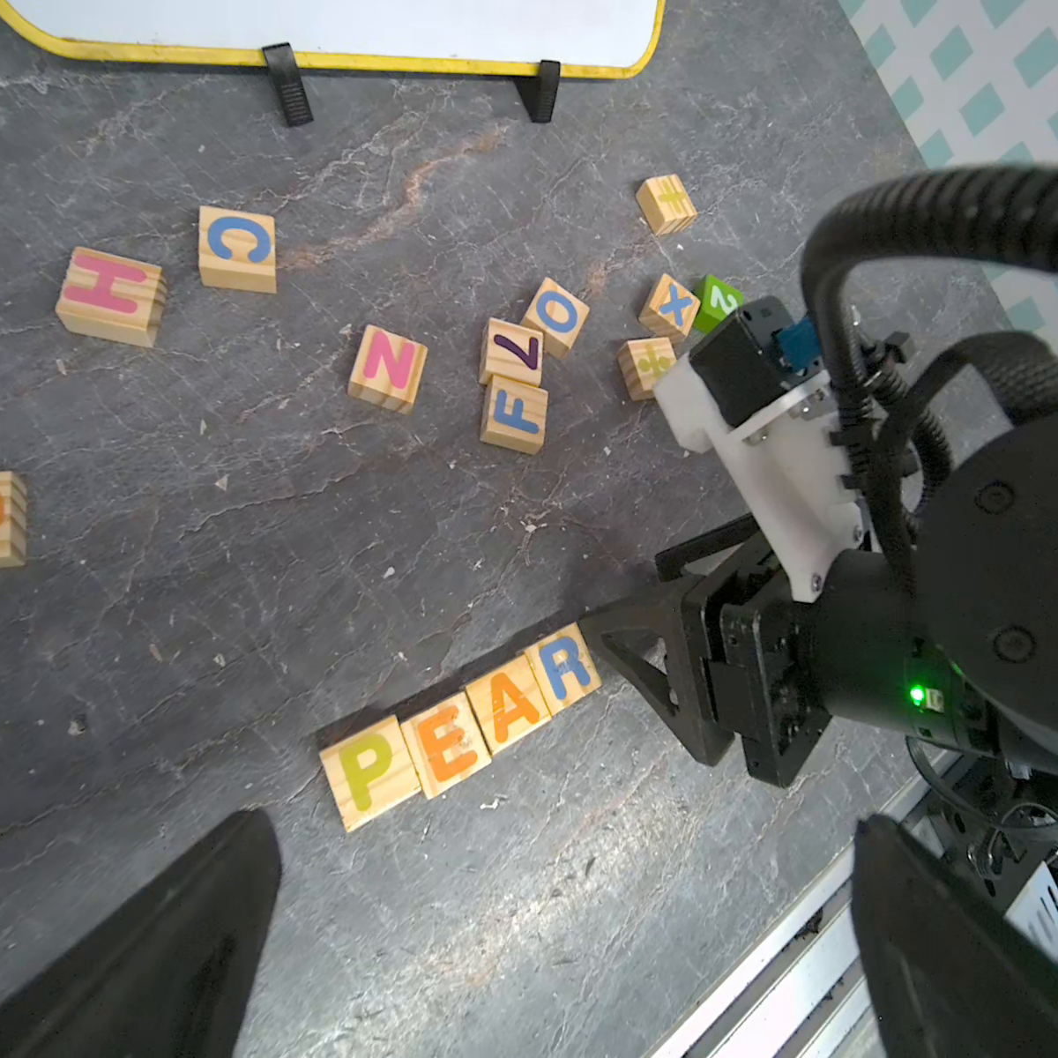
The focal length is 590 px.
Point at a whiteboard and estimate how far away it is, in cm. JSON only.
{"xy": [612, 46], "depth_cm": 37.6}
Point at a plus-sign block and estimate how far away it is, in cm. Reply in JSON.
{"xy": [665, 200], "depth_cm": 38.2}
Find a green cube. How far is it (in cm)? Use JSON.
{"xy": [711, 288], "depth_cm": 37.7}
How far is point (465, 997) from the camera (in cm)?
23.2
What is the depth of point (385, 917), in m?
0.23
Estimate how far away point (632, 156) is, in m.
0.40
